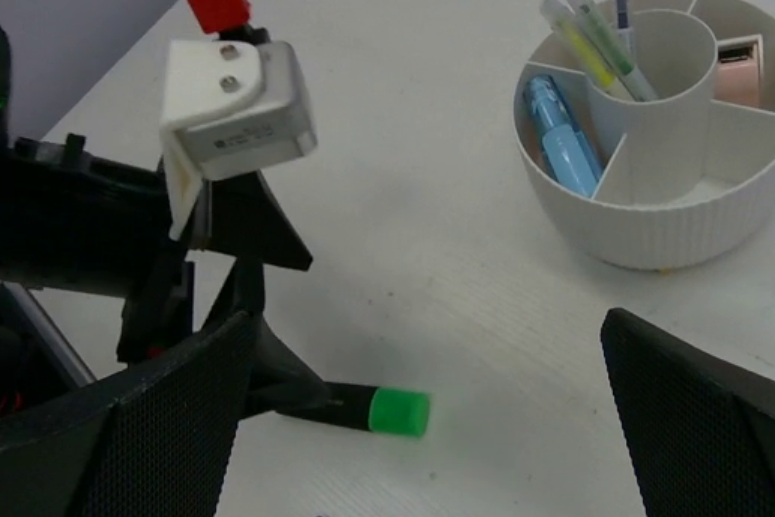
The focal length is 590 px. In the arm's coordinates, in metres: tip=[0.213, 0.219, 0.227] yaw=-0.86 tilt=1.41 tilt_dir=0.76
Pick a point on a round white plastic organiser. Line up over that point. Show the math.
Round white plastic organiser: at (697, 166)
Spot straight below the gripper: (560, 454)
Gap right in the picture: about 0.097 m
Gap up in the picture: about 0.136 m
Picture right, in the arm's axes = (cos(yaw), sin(yaw)) = (cos(-0.86), sin(-0.86)) = (0.652, -0.758)
Picture up, in the arm's axes = (-sin(yaw), cos(yaw)) = (0.758, 0.652)
Move = gap right * picture right + gap up * picture up = 0.097 * (0.652, -0.758) + 0.136 * (0.758, 0.652) = (0.166, 0.015) m
Goal = tip + move = (0.213, 0.219) + (0.166, 0.015) = (0.379, 0.234) m
Distance to move = sqrt(0.166^2 + 0.015^2) = 0.167 m
Lined up before the move (within 0.02 m)? 0.167 >= 0.02, so no
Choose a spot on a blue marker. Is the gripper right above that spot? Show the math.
Blue marker: at (569, 155)
Spot straight below the gripper: (560, 454)
Gap right in the picture: about 0.032 m
Gap up in the picture: about 0.139 m
Picture right, in the arm's axes = (cos(yaw), sin(yaw)) = (cos(-0.86), sin(-0.86)) = (0.652, -0.758)
Picture up, in the arm's axes = (-sin(yaw), cos(yaw)) = (0.758, 0.652)
Move = gap right * picture right + gap up * picture up = 0.032 * (0.652, -0.758) + 0.139 * (0.758, 0.652) = (0.126, 0.066) m
Goal = tip + move = (0.213, 0.219) + (0.126, 0.066) = (0.339, 0.285) m
Distance to move = sqrt(0.126^2 + 0.066^2) = 0.142 m
Lined up (within 0.02 m)? 0.142 >= 0.02, so no
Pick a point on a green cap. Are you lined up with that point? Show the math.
Green cap: at (400, 411)
Spot straight below the gripper: (560, 454)
Gap right in the picture: about -0.090 m
Gap up in the picture: about 0.027 m
Picture right, in the arm's axes = (cos(yaw), sin(yaw)) = (cos(-0.86), sin(-0.86)) = (0.652, -0.758)
Picture up, in the arm's axes = (-sin(yaw), cos(yaw)) = (0.758, 0.652)
Move = gap right * picture right + gap up * picture up = -0.090 * (0.652, -0.758) + 0.027 * (0.758, 0.652) = (-0.038, 0.086) m
Goal = tip + move = (0.213, 0.219) + (-0.038, 0.086) = (0.175, 0.305) m
Distance to move = sqrt((-0.038)^2 + 0.086^2) = 0.094 m
Lined up (within 0.02 m)? 0.094 >= 0.02, so no
